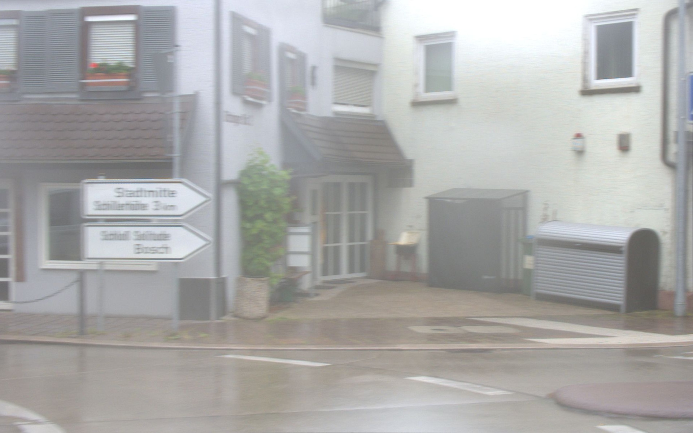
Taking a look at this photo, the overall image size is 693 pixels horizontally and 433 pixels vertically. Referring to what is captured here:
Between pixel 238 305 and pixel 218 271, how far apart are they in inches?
32.2

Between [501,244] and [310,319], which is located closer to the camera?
[310,319]

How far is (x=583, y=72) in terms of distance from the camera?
21902mm

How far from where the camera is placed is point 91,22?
16081 mm

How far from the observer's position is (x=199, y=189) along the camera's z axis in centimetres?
1598

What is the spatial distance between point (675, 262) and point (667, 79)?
3026 millimetres

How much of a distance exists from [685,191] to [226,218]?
7598mm

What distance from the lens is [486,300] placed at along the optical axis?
2100cm

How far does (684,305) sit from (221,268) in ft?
25.4

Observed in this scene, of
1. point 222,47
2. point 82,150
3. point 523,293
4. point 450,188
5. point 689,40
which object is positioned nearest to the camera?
point 82,150

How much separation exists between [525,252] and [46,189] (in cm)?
910

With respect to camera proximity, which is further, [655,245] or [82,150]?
[655,245]

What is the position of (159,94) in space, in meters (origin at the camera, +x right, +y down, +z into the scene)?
(-2.66, -1.68, 17.81)

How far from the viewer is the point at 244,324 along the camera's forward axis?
715 inches

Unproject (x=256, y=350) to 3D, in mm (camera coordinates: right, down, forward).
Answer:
(-1081, 1689, 15250)

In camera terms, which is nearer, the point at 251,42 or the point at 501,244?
the point at 251,42

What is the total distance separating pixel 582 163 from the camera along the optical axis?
22.0 metres

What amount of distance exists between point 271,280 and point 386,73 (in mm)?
8687

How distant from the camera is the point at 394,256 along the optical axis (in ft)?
82.7

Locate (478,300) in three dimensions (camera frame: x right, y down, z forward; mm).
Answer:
(2277, 1496, 21009)

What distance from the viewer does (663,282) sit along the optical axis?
66.0ft

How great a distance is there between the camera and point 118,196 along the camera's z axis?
16166mm

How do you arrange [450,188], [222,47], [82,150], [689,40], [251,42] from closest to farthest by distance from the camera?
[82,150], [222,47], [251,42], [689,40], [450,188]
